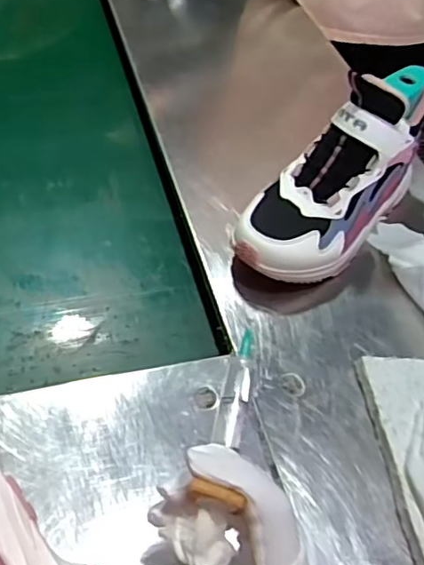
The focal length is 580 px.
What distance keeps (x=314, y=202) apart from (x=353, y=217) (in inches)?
1.80

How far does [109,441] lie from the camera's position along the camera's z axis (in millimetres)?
426

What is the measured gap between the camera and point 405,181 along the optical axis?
1.974ft

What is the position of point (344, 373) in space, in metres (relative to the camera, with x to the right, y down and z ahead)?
(0.107, 0.074, 0.495)

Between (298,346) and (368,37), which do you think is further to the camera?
(368,37)

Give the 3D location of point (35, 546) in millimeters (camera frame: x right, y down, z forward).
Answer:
(-91, 134, 298)

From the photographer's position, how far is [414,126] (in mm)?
538

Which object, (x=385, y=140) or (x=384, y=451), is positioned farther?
(x=385, y=140)

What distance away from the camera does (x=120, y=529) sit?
1.286ft

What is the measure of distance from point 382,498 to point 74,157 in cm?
46.0

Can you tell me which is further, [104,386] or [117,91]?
[117,91]

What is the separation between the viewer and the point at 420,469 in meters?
0.426

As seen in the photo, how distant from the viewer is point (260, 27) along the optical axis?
0.953 meters

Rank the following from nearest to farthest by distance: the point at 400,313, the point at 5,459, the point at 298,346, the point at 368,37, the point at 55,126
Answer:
1. the point at 5,459
2. the point at 298,346
3. the point at 400,313
4. the point at 55,126
5. the point at 368,37

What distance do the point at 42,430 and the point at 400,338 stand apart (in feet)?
1.069

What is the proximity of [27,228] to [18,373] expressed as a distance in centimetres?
16.9

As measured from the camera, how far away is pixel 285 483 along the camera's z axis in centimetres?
43.4

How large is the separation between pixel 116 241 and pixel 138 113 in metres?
0.200

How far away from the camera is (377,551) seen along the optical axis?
0.418 metres

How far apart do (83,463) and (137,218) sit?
11.09 inches

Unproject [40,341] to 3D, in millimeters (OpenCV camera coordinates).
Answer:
(-153, 52, 506)

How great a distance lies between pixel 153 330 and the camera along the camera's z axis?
533 millimetres

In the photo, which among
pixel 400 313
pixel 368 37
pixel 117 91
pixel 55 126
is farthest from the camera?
pixel 368 37
